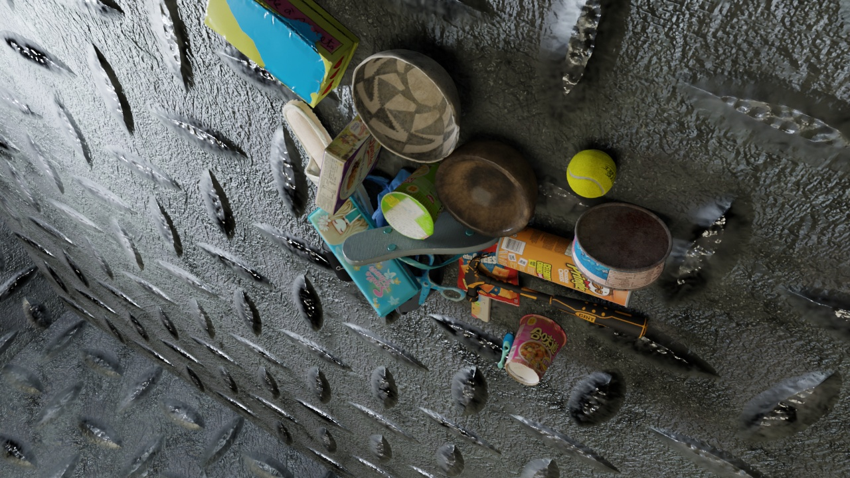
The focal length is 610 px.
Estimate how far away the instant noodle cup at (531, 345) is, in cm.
116.6
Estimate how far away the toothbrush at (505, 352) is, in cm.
130.0
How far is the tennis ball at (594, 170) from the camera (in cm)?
83.4
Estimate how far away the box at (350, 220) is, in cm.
111.7
